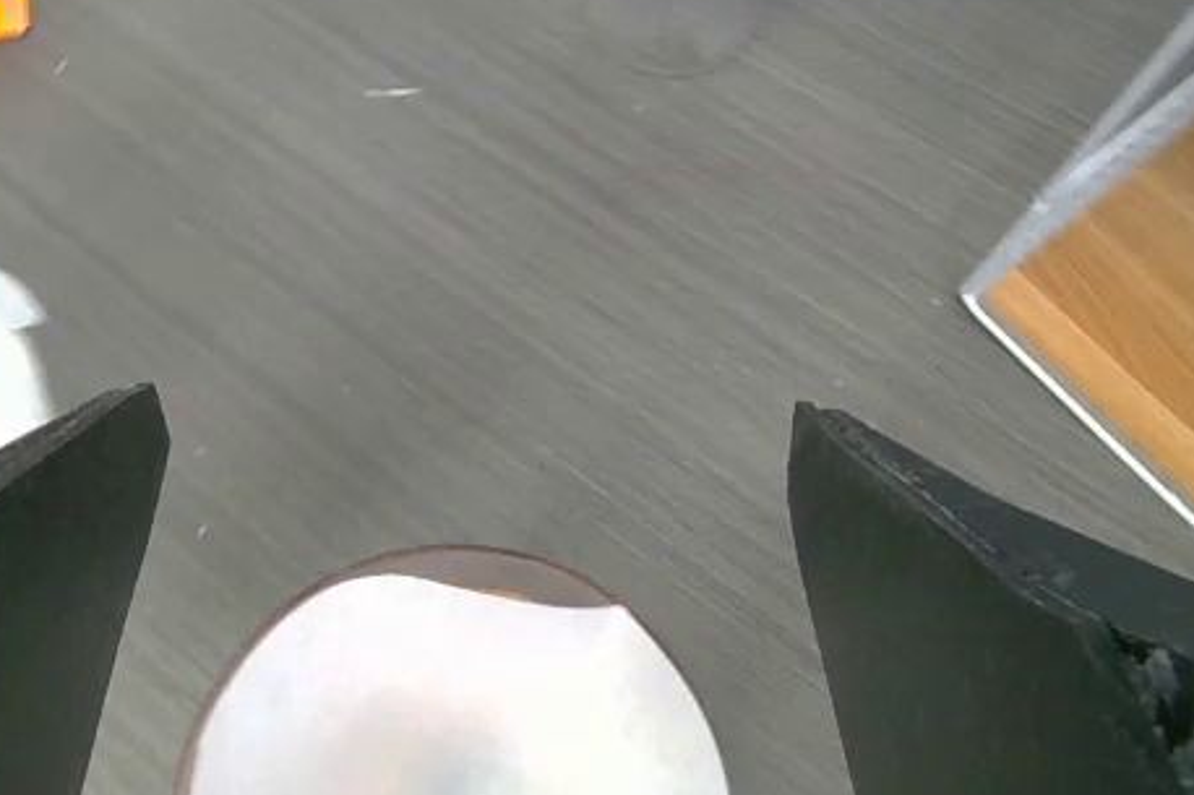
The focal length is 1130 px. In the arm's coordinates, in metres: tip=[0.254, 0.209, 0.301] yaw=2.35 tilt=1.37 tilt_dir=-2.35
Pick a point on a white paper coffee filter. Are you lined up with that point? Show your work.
White paper coffee filter: pixel (457, 762)
Spot straight below the gripper: (494, 605)
Gap right in the image ~ -0.008 m
Gap up in the image ~ -0.032 m
Image right, in the arm's axes = (cos(yaw), sin(yaw)) = (cos(2.35), sin(2.35)) = (-0.703, 0.711)
Image up, in the arm's axes = (-sin(yaw), cos(yaw)) = (-0.711, -0.703)
Move = gap right * image right + gap up * image up = -0.008 * (-0.703, 0.711) + (-0.032) * (-0.711, -0.703) = (0.028, 0.017) m
Target = tip + move = (0.254, 0.209) + (0.028, 0.017) = (0.282, 0.226) m
Distance to move = sqrt(0.028**2 + 0.017**2) = 0.033 m
Lined up (within 0.02 m)? 0.033 >= 0.02, so no
